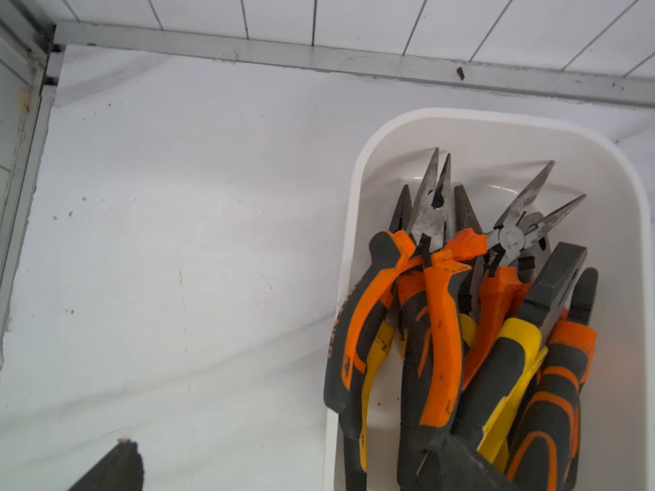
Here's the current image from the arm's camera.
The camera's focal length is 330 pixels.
lateral delta fingertips to the storage box at 508,117
A: right: 134 millimeters
B: left: 134 millimeters

A

Along the line the hand is pointing, how far ahead of the fingertips does the storage box at 508,117 lie?
A: 90 millimeters
B: 148 millimeters

B

How far must the end effector move forward until its tips are level with the pliers at 437,326?
A: 79 millimeters
B: 120 millimeters

A

Hey, is the hand aimed at the pliers at 437,326 to within about 50 millimeters?
A: Yes
B: No

B

